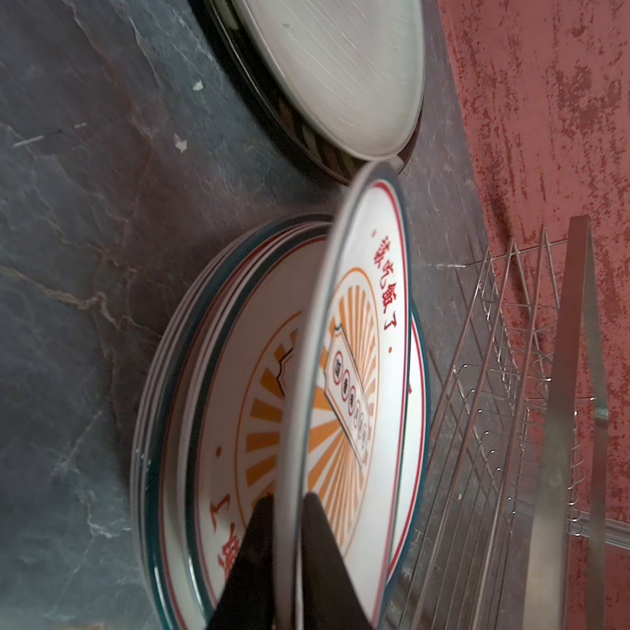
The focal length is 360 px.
[request] In a straight line, how far is the top plate at (340, 51) from the fingertips in cm?
[reply] 23.1 centimeters
